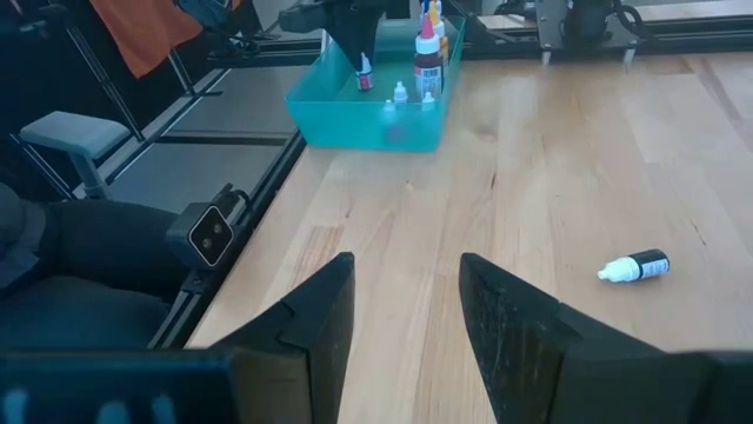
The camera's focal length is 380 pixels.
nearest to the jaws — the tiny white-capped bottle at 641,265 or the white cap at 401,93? the tiny white-capped bottle
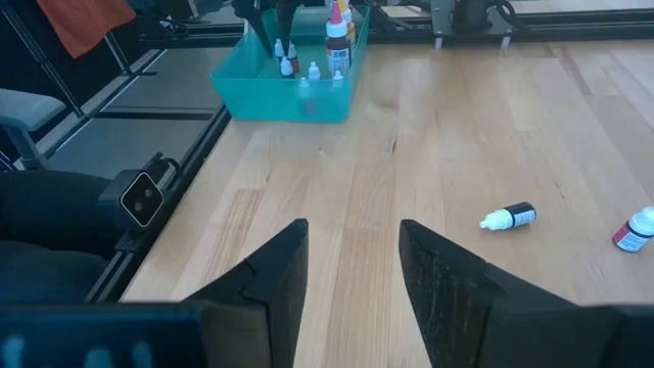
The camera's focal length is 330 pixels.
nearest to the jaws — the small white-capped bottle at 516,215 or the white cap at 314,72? the small white-capped bottle
